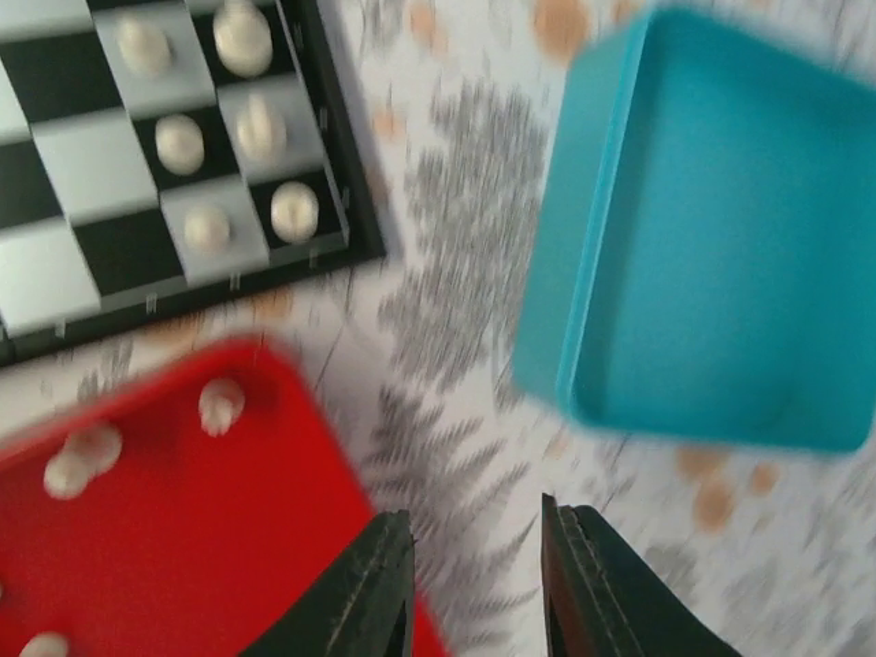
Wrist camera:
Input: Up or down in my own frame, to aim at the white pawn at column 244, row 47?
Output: Up
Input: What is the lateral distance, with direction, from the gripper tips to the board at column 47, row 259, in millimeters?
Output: Left 162 mm
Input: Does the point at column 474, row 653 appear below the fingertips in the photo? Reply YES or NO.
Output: YES
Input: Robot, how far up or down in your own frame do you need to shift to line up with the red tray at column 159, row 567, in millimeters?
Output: Down 126 mm
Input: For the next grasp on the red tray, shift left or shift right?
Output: Left
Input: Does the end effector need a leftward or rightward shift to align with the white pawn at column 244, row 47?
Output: Left
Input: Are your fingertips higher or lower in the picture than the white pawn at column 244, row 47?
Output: Lower
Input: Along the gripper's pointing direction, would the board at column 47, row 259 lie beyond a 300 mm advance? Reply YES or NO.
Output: NO
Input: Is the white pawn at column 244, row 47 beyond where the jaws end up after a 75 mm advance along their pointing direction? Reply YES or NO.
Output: YES
